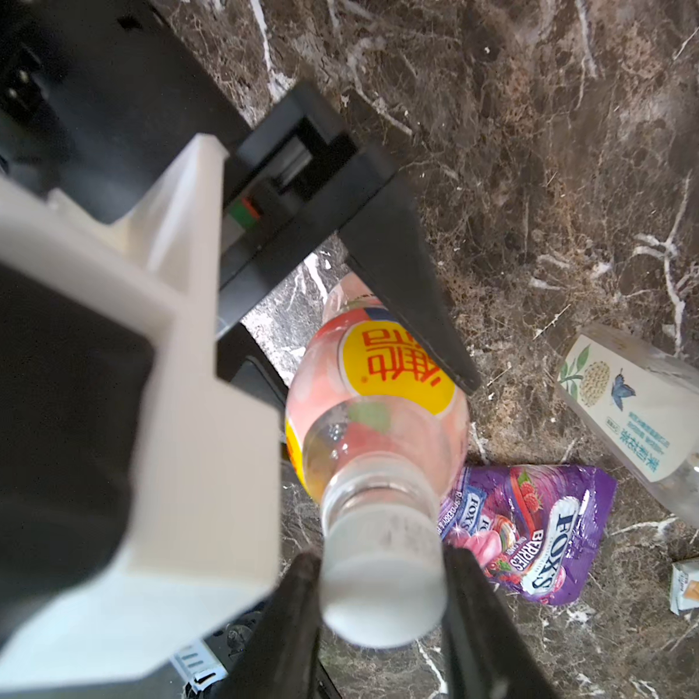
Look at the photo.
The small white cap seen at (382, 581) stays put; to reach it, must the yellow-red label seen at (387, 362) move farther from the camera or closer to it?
closer
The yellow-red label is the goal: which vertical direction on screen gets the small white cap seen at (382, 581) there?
up
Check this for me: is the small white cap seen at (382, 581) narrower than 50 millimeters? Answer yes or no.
yes
